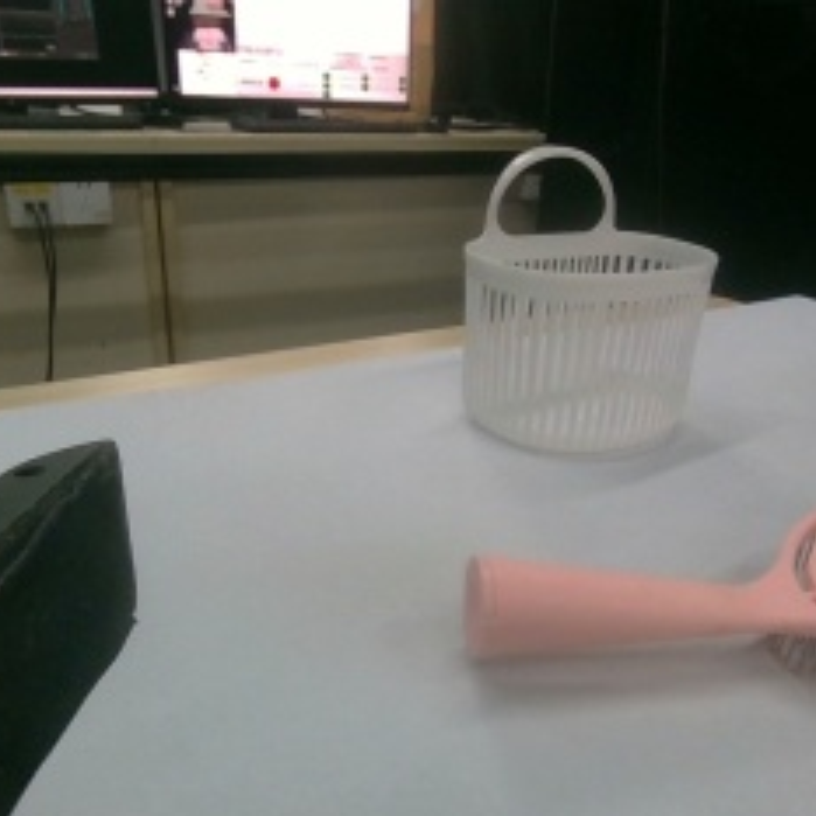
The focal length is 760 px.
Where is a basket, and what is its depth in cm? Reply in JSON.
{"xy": [586, 302], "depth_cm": 34.1}
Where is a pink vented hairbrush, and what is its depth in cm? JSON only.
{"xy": [548, 607], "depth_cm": 22.3}
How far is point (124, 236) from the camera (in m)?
1.387
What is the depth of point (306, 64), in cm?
172.9
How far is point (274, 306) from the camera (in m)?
1.614
